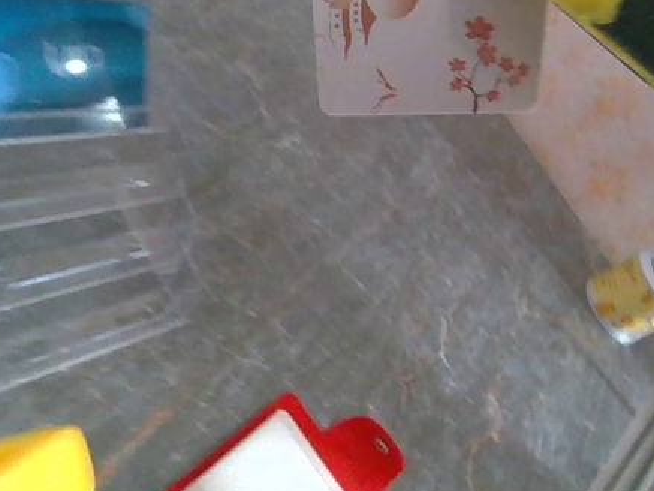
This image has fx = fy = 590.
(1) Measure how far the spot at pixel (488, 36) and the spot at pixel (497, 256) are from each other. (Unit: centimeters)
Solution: roughly 40.5 centimeters
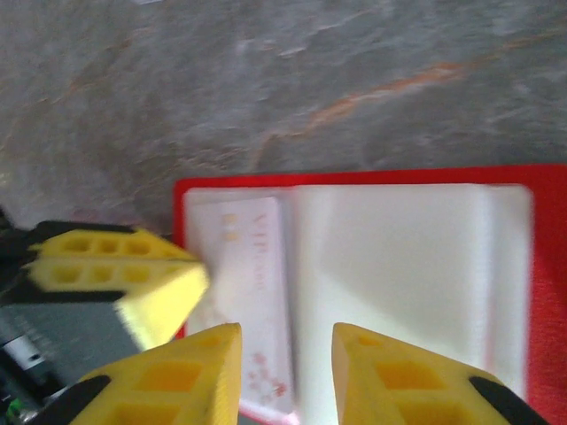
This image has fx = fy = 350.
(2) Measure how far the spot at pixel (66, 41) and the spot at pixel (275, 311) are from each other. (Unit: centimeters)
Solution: roughly 23.0 centimeters
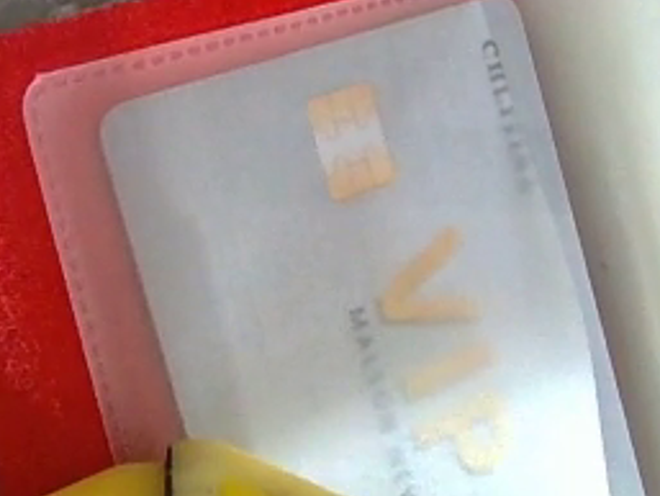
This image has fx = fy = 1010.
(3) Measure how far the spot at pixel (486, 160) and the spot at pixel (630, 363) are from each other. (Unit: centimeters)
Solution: roughly 3.4 centimeters
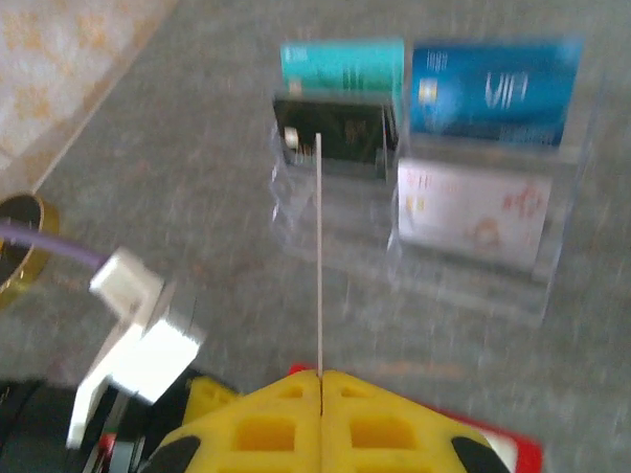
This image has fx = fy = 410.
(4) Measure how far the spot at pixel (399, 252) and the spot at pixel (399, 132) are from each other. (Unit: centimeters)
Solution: roughly 9.1 centimeters
